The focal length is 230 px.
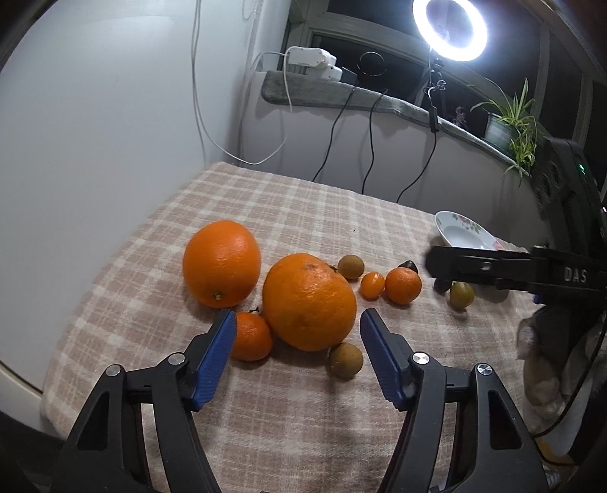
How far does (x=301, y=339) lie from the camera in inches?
5.57

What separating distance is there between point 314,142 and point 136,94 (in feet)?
1.43

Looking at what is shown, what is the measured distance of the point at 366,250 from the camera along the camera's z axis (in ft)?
0.93

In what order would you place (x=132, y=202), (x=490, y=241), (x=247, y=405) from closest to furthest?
(x=247, y=405)
(x=132, y=202)
(x=490, y=241)

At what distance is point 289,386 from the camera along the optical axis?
0.14 meters

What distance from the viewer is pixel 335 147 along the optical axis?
53.0cm

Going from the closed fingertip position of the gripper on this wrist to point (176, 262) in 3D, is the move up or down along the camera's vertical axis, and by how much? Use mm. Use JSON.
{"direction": "up", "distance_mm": 24}

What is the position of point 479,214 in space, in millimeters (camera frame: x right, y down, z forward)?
(571, -119, 570)

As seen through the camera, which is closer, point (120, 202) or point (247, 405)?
point (247, 405)

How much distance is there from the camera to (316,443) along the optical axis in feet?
0.37

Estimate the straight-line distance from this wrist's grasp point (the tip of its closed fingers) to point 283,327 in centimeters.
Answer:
2.0

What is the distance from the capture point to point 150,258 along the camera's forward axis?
0.21 meters

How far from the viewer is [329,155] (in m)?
0.55

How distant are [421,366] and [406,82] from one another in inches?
56.71

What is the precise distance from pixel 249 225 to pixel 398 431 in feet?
0.87

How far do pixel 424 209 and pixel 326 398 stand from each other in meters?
0.62

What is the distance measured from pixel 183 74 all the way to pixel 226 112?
0.20 metres

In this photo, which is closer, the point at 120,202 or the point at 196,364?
the point at 196,364

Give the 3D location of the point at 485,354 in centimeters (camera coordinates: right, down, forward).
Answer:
(20.6, 11.3, 17.8)

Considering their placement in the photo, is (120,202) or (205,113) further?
(205,113)

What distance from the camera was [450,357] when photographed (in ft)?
0.57

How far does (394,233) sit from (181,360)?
32.4 centimetres

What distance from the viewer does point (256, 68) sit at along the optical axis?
42.3 centimetres

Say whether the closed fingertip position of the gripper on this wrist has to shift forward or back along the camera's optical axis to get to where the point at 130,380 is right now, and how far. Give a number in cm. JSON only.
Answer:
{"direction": "back", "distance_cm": 7.1}

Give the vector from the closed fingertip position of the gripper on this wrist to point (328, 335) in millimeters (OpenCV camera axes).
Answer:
(19, 19, 12)

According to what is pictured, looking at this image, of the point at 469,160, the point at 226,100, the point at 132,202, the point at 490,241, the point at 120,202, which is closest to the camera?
the point at 120,202

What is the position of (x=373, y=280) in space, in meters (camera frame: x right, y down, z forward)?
(0.071, 0.027, 0.217)
